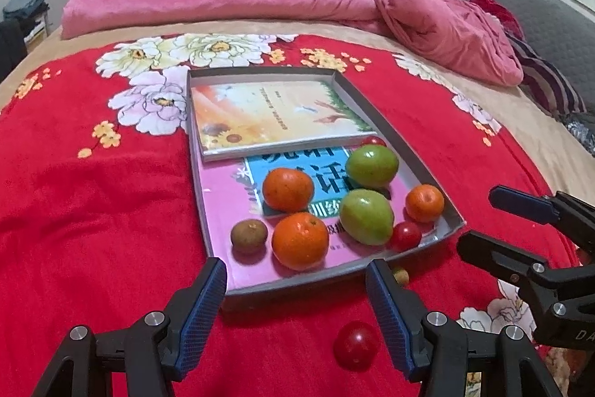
Which side of centre would the red tomato @ x=406, y=237 appear on in a copy of this photo wrongly mirrored left-to-right twice, left or right? Answer in JSON.
Answer: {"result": "right"}
In a horizontally flipped copy of this photo, is the orange @ x=300, y=237 to the left or right of the red tomato @ x=406, y=237? Answer in JSON.
Answer: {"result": "right"}
